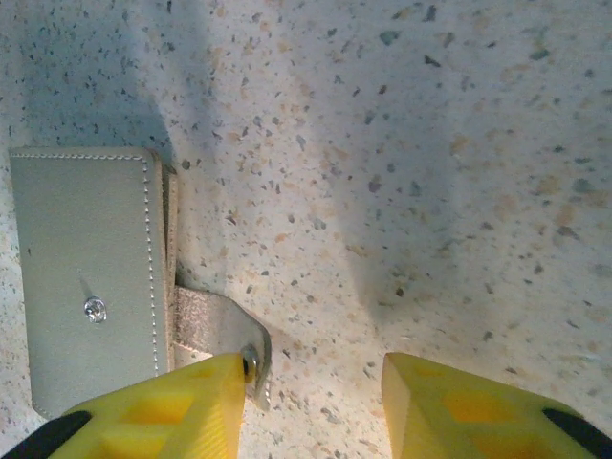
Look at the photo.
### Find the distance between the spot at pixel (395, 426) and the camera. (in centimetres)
Roughly 8.2 centimetres.

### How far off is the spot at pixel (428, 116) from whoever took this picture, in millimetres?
Estimated at 85 millimetres.

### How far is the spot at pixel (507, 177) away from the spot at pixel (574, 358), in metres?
Just about 0.041 metres.

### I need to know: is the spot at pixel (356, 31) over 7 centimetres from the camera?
yep

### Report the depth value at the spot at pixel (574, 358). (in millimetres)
The camera is 79 millimetres from the spot at pixel (574, 358).

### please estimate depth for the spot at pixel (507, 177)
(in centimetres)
Somewhere near 8.0 centimetres.

